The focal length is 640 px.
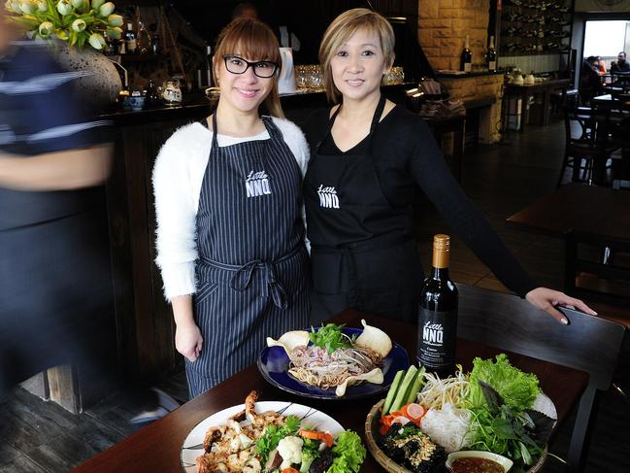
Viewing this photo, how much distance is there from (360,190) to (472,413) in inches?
37.5

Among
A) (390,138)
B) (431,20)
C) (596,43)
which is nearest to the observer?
(390,138)

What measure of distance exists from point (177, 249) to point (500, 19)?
39.7 ft

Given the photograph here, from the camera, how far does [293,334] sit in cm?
161

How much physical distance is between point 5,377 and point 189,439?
1.33 meters

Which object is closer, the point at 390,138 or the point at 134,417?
the point at 390,138

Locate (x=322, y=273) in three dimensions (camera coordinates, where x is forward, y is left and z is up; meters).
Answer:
(2.08, -0.03, -0.12)

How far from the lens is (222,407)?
1.39m

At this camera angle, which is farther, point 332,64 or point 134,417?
point 134,417

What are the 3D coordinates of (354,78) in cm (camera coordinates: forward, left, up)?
(198, -12, 49)

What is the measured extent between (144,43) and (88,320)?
3.51 meters

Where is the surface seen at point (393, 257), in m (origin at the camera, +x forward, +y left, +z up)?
(2.04, -0.25, -0.07)

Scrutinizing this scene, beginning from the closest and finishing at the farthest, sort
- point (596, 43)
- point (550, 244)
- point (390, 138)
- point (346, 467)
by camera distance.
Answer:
point (346, 467), point (390, 138), point (550, 244), point (596, 43)

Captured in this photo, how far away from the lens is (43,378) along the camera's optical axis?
3236mm

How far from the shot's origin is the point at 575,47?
20844mm

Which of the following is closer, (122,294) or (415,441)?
(415,441)

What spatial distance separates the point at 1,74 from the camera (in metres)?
1.82

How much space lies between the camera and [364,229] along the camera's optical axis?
2.02 m

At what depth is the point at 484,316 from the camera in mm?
1970

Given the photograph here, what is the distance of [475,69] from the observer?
10344 mm

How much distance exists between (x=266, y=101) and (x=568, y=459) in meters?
1.46

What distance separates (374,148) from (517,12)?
12.9m

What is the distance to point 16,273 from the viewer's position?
6.71 ft
